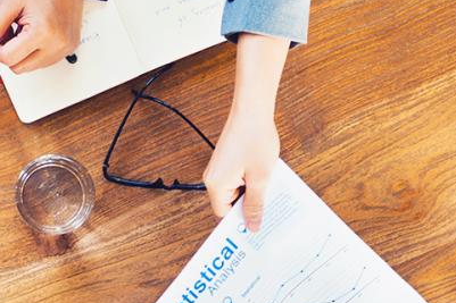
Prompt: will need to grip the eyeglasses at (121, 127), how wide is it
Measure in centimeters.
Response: 12.7 centimeters

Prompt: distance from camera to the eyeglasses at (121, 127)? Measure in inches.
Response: 52.6 inches

